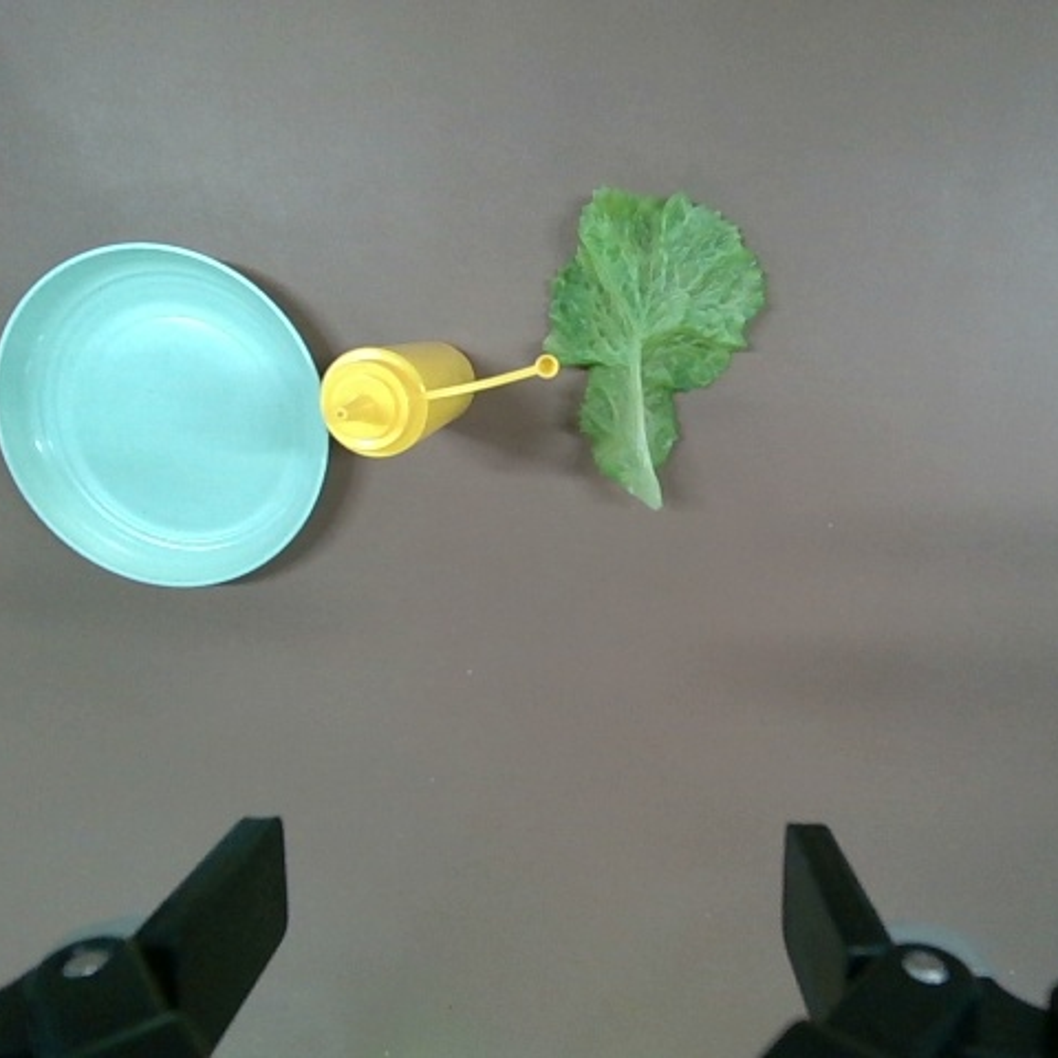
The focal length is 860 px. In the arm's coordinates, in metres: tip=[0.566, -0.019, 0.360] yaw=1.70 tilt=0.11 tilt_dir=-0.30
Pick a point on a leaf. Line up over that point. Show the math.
Leaf: at (660, 296)
Where the gripper would land: (601, 502)
Gap right in the picture: about 0.034 m
Gap up in the picture: about 0.120 m
Picture right, in the arm's axes = (cos(yaw), sin(yaw)) = (cos(1.70), sin(1.70)) = (-0.129, 0.992)
Picture up, in the arm's axes = (-sin(yaw), cos(yaw)) = (-0.992, -0.129)
Move = gap right * picture right + gap up * picture up = 0.034 * (-0.129, 0.992) + 0.120 * (-0.992, -0.129) = (-0.123, 0.018) m
New position = tip + move = (0.566, -0.019) + (-0.123, 0.018) = (0.443, -0.001) m
Distance to move = sqrt((-0.123)^2 + 0.018^2) = 0.124 m
Already lined up (within 0.02 m)? 0.124 >= 0.02, so no
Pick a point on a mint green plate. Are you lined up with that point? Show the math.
Mint green plate: at (155, 395)
Where the gripper would land: (601, 502)
Gap right in the picture: about -0.267 m
Gap up in the picture: about 0.067 m
Picture right, in the arm's axes = (cos(yaw), sin(yaw)) = (cos(1.70), sin(1.70)) = (-0.129, 0.992)
Picture up, in the arm's axes = (-sin(yaw), cos(yaw)) = (-0.992, -0.129)
Move = gap right * picture right + gap up * picture up = -0.267 * (-0.129, 0.992) + 0.067 * (-0.992, -0.129) = (-0.032, -0.274) m
New position = tip + move = (0.566, -0.019) + (-0.032, -0.274) = (0.534, -0.293) m
Distance to move = sqrt((-0.032)^2 + (-0.274)^2) = 0.276 m
Lined up (within 0.02 m)? 0.276 >= 0.02, so no
